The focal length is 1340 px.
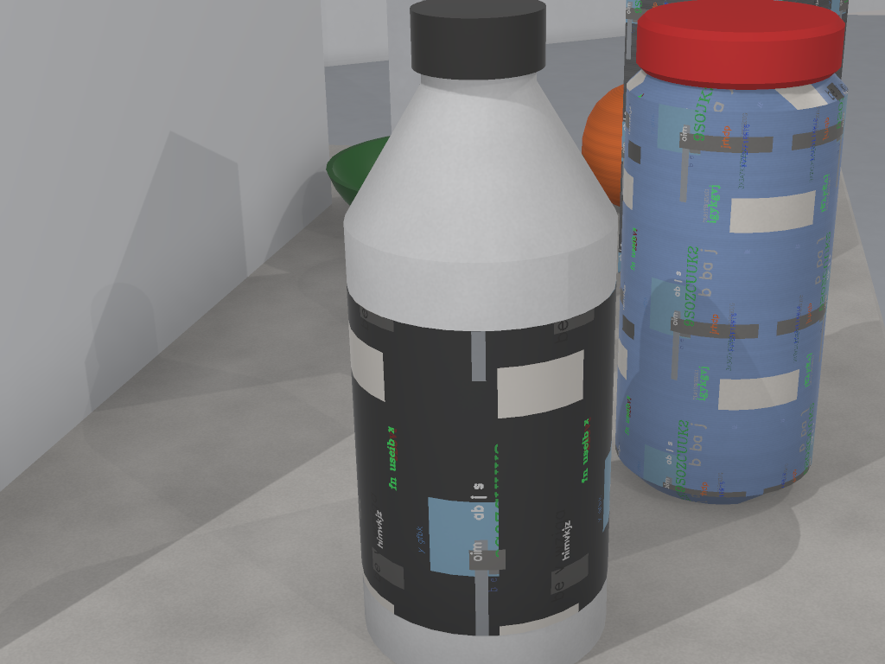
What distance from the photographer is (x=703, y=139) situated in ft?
1.168

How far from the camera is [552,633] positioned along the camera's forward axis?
1.068ft

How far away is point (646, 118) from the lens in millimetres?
367

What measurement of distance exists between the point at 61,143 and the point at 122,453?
0.340ft

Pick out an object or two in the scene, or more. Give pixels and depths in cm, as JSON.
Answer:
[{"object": "jar", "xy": [727, 244], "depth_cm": 36.5}]

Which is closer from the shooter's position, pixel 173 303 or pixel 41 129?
pixel 41 129

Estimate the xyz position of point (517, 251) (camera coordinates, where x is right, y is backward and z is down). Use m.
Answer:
(0.016, -0.284, -0.017)

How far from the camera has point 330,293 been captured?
1.873ft

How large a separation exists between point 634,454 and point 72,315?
0.194m

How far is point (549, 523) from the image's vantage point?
313mm

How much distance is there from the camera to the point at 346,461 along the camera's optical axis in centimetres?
43.4

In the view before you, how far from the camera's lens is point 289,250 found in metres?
0.623

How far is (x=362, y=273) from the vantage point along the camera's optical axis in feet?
0.985

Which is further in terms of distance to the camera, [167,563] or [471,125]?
[167,563]

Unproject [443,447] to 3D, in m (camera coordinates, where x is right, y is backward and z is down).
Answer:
(0.000, -0.302, 0.026)

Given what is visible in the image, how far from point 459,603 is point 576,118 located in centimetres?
324.3

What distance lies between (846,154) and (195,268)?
9.190ft
